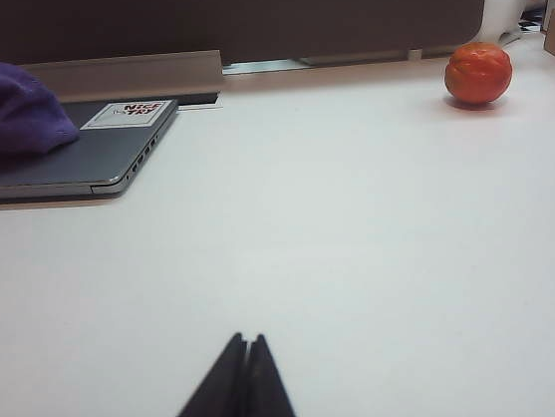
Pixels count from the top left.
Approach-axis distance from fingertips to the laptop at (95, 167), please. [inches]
13.2 inches
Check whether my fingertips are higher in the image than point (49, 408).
yes
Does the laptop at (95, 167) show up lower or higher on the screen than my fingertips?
higher
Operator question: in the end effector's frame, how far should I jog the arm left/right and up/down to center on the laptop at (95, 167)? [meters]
0.201 meters left, 0.154 meters down
